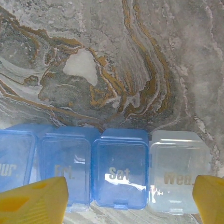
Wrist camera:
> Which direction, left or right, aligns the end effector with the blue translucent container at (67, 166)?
Should be left.
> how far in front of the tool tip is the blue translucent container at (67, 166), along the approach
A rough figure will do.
Estimated 7 millimetres.
